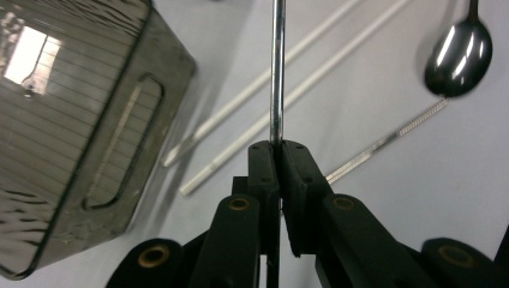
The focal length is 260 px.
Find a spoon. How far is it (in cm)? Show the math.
Position in the image: (460, 58)
Opposite edges: (443, 37), (485, 71)
Size in the image = sqrt((485 - 443)^2 + (71 - 37)^2) = 54 px
Actual size ≈ 3.5 cm
Distance from the camera = focal length * actual size / size in the image = 260 * 3.5 / 54 = 16.9 cm
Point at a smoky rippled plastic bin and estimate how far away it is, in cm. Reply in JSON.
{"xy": [97, 63], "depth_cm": 21.5}
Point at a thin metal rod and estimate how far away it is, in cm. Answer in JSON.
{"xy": [381, 144], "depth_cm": 18.2}
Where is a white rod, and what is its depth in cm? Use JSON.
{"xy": [186, 189], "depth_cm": 19.6}
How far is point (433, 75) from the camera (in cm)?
17.9
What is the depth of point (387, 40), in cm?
18.8
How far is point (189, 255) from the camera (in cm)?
6.1
